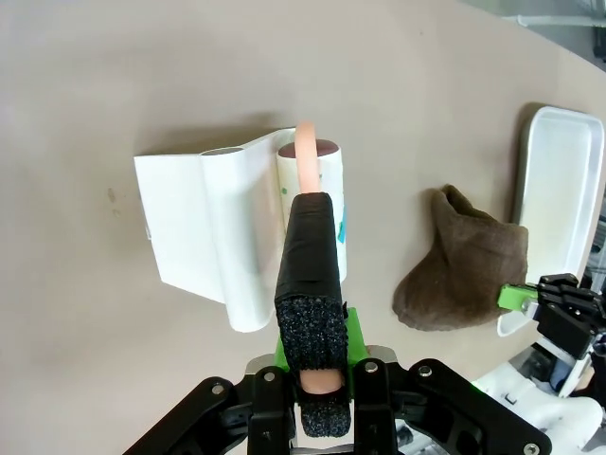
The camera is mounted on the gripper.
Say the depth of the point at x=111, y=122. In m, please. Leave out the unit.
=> 0.206
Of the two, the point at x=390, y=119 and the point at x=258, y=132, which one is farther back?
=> point at x=390, y=119
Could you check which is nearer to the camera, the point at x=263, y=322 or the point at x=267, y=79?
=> point at x=263, y=322
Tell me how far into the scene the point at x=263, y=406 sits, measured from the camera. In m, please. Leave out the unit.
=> 0.092
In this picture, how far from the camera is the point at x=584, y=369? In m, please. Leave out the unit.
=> 1.644
